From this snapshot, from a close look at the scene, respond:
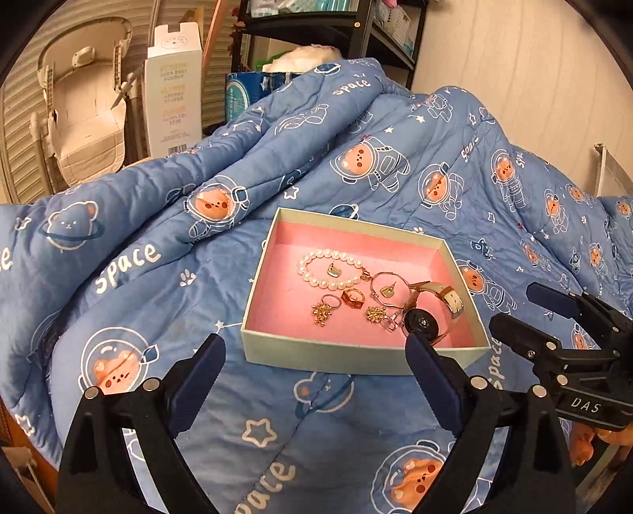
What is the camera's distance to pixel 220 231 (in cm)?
25.7

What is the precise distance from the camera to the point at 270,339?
5.68 inches

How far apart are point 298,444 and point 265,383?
0.169 feet

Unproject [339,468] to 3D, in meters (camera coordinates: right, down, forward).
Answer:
(0.016, 0.137, 0.122)

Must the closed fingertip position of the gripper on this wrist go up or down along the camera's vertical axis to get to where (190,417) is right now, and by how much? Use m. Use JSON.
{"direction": "down", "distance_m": 0.020}

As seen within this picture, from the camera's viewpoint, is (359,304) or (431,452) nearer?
(431,452)

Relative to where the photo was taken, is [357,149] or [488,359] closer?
[488,359]

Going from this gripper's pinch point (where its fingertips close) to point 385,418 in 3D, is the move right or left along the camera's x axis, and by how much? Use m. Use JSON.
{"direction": "right", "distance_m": 0.054}

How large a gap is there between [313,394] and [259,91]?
1.690ft

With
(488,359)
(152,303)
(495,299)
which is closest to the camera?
(152,303)

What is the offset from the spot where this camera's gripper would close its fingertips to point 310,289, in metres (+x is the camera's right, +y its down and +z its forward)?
(-0.005, -0.012, 0.107)

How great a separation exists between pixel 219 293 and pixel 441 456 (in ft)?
0.78

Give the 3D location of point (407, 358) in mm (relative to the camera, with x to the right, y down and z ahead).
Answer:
(43, 44, 103)

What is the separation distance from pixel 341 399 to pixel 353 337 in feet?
0.20

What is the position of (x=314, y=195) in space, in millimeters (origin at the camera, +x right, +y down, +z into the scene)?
(-2, -93, 313)

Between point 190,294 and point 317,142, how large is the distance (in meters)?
0.24

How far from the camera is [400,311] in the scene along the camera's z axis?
23.5 centimetres

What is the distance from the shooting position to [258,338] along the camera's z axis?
0.472ft

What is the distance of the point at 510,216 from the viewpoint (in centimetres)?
39.1

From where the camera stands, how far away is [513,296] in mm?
275

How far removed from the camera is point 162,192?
20.2 centimetres

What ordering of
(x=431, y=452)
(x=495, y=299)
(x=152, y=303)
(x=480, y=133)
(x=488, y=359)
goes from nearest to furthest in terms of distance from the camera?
(x=431, y=452), (x=152, y=303), (x=488, y=359), (x=495, y=299), (x=480, y=133)

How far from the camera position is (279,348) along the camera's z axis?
5.94 inches

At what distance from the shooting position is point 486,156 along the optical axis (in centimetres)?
34.7

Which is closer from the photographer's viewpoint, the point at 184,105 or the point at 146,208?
the point at 146,208

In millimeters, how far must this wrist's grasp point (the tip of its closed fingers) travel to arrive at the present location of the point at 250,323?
56
